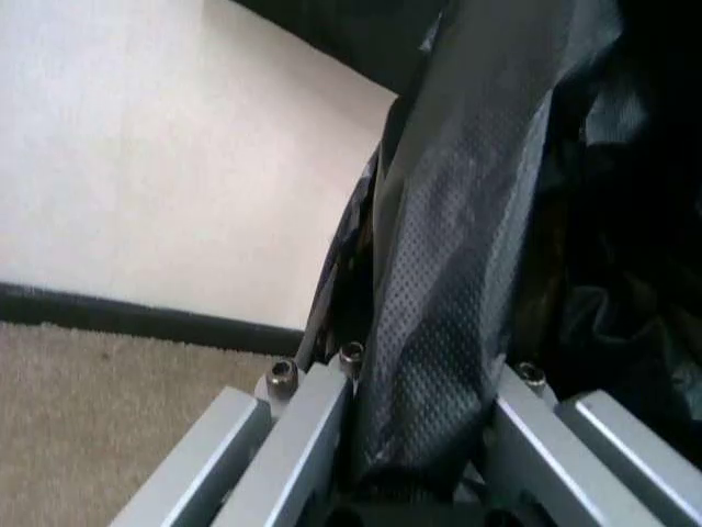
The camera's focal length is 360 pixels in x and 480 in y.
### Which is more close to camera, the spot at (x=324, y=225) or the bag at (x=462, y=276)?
the bag at (x=462, y=276)

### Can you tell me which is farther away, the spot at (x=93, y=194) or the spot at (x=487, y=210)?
the spot at (x=93, y=194)

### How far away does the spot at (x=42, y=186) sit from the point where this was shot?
37.9 centimeters

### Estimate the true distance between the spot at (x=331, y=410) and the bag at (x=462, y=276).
3.5 centimeters

